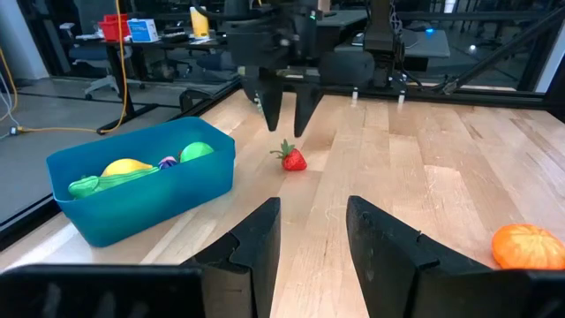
**Compute the distance along the gripper's forward axis from the finger tips to the red strawberry. Use centimeters. Tell me briefly.**
Close to 28.6 cm.

**What's the distance to the green round fruit from the camera position (centimeters)? Tell me briefly.**
Around 37.0 cm.

**Which way, and how far, should the hand shift sideways to be centered on the red strawberry (centimeters)? Tell me briefly.**
Should be 0.2 cm left.

**Determine the axial distance between the fingertips and the blue tupperware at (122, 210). Use centimeters. Tell me briefly.**
15.1 cm more.

**Which way is the green round fruit, left or right of the gripper jaws? Tell me briefly.**
Looks like left.

**Which direction, left or right, aligns the end effector with the blue tupperware? Tell me briefly.**
Left!

